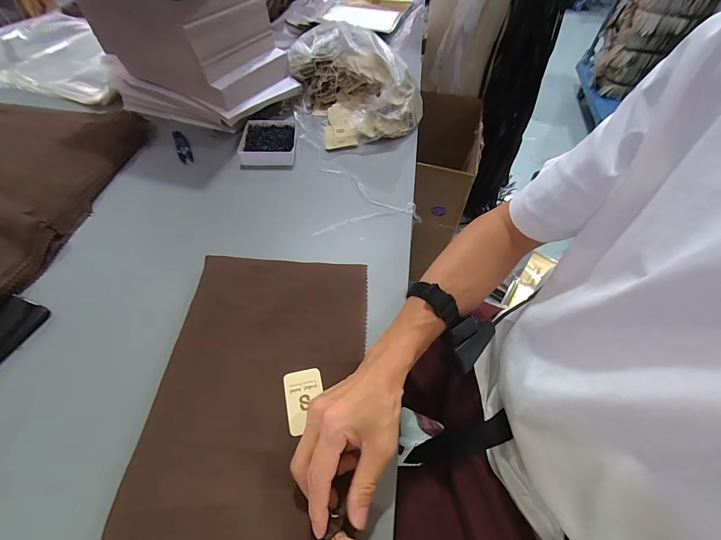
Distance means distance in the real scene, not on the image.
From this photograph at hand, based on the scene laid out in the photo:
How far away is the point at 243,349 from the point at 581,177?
388 millimetres

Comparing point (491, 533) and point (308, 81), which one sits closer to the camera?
point (491, 533)

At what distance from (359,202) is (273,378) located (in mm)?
319

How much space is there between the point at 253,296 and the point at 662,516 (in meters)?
0.440

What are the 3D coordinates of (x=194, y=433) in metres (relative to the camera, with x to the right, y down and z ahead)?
(-0.164, 0.163, 0.321)

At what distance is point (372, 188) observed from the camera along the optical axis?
1.872 feet

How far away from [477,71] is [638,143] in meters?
1.018

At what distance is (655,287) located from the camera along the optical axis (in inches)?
8.13

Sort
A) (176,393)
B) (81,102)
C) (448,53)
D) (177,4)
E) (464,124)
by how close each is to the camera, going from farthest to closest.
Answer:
(464,124) > (448,53) > (81,102) > (177,4) > (176,393)

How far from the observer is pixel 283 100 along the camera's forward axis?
2.249 feet

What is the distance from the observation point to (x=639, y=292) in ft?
0.704

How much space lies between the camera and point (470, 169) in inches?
39.72

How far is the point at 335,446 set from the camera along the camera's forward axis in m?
0.270

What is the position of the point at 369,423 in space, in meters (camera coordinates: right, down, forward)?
(0.008, 0.135, 0.285)

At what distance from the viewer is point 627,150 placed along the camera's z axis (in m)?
0.250

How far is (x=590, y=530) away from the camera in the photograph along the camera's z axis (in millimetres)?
299

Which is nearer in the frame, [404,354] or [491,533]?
[404,354]

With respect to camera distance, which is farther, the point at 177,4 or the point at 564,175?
the point at 177,4

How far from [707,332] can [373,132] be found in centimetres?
57.0

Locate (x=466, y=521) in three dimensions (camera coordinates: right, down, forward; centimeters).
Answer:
(12.1, 28.8, 37.1)

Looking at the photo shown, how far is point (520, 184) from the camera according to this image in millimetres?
1625

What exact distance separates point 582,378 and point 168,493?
1.207 feet

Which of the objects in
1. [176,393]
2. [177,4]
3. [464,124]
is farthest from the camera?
[464,124]
